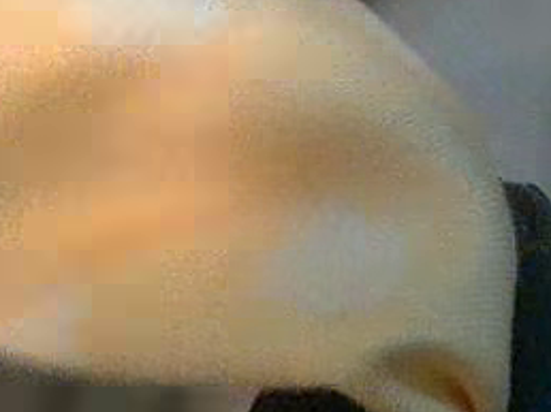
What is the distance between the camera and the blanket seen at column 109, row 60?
6.1 cm.

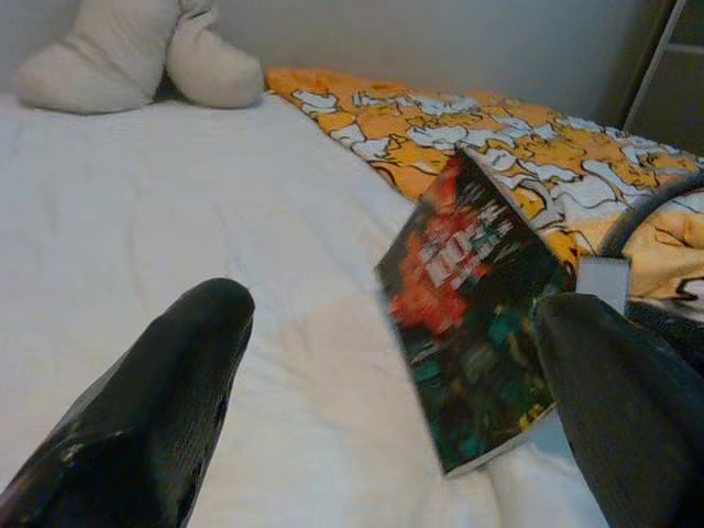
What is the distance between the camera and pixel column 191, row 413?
7.0 cm.

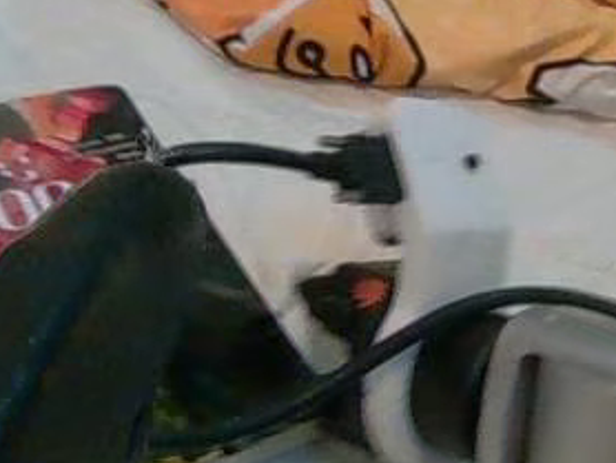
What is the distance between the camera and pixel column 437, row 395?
28.0 cm.

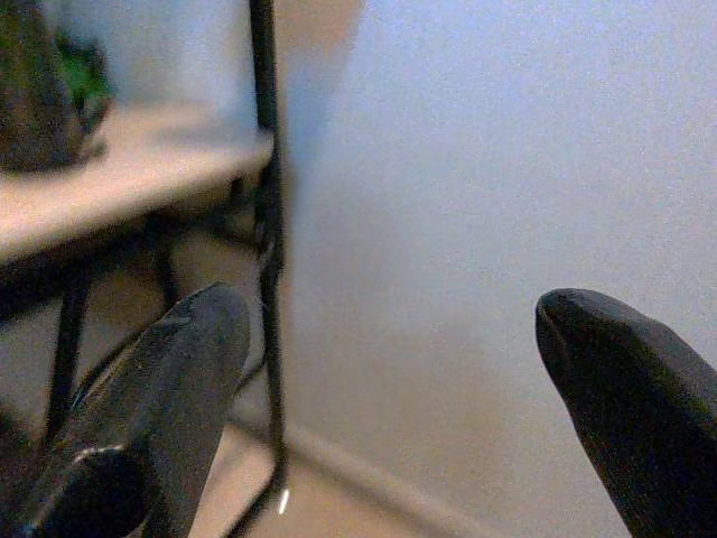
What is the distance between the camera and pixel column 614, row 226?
44.1 cm.

